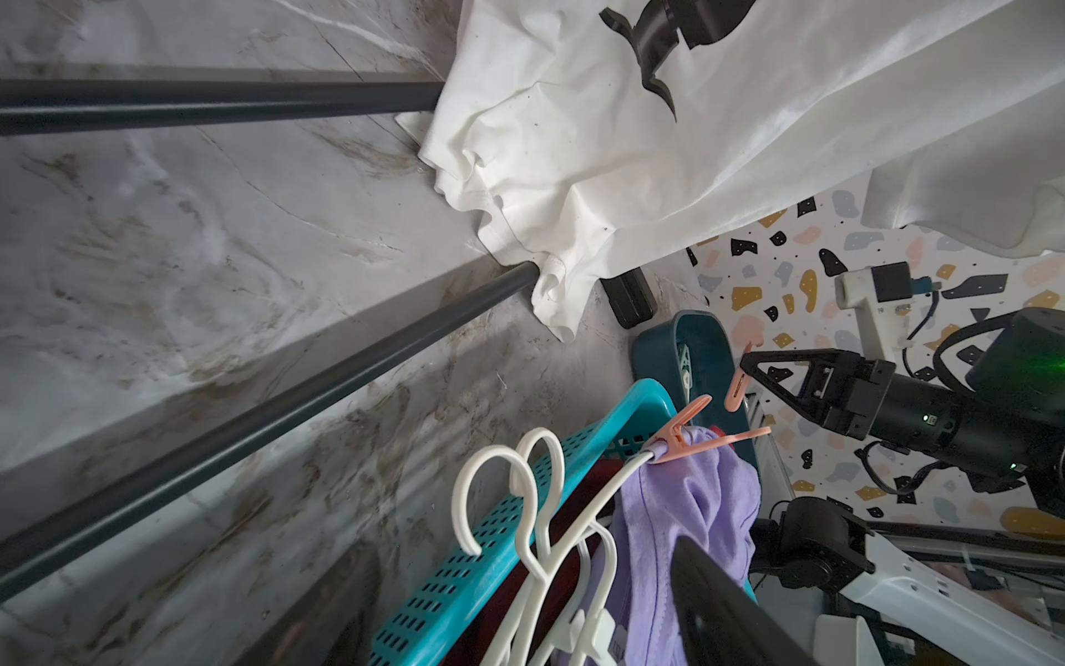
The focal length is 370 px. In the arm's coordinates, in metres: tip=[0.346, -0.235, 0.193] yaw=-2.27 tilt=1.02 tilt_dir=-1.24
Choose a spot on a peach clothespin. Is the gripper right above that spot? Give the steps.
Peach clothespin: at (678, 449)
Where the gripper would land: (335, 523)
Gap right in the picture ≈ 0.164 m
Gap up in the picture ≈ 0.039 m
Picture right, in the arm's axes = (cos(yaw), sin(yaw)) = (cos(-2.27), sin(-2.27)) = (-0.644, -0.765)
Picture up, in the arm's axes = (-sin(yaw), cos(yaw)) = (0.765, -0.644)
Move = gap right * picture right + gap up * picture up = 0.164 * (-0.644, -0.765) + 0.039 * (0.765, -0.644) = (-0.076, -0.151) m
Target = tip + move = (0.346, -0.235) + (-0.076, -0.151) = (0.270, -0.386) m
Length of the move = sqrt((-0.076)^2 + (-0.151)^2) = 0.169 m
Lined up (within 0.02 m)? 0.169 >= 0.02, so no
